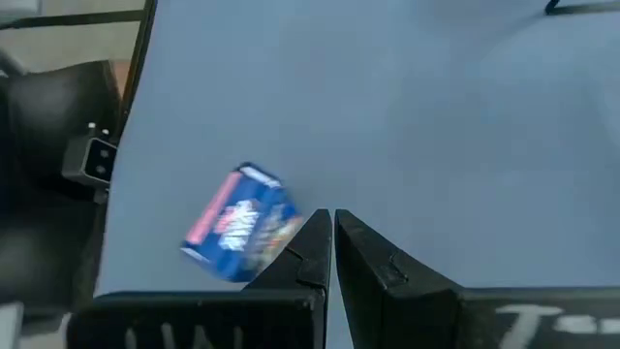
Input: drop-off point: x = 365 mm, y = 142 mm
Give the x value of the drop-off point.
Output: 365 mm
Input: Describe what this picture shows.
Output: A black two-jawed gripper hovers over a grey-blue tabletop on which a small blue and pink packet lies, with black equipment off to the left.
Input: How much farther off is pixel [584, 153] than pixel [263, 175]?
Output: By about 9.6 cm.
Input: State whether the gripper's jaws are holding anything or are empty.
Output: The jaws are empty.
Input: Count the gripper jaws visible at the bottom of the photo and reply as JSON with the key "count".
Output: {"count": 2}
Input: What depth would a depth sensor at the camera report for the blue box at pixel [242, 225]?
Output: Estimated at 20.5 cm.
Input: Please verify whether the lens is less than 90 cm from pixel [302, 148]. (Y/N)
Output: Y
